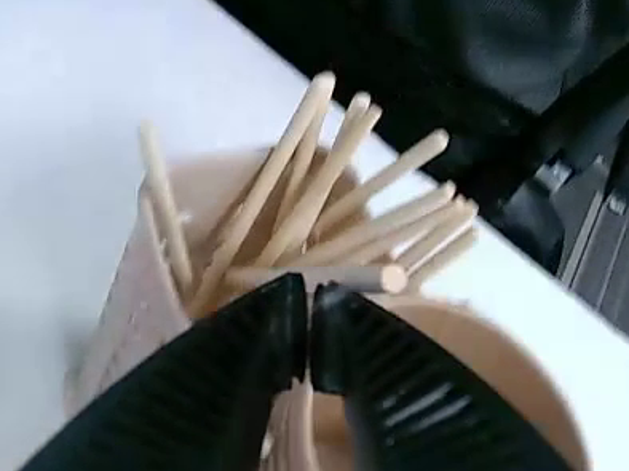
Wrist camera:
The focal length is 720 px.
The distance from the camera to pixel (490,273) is 0.461 m.
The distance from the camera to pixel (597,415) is 0.437 m.
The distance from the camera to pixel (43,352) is 0.337 m.
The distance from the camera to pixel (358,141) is 0.261 m.
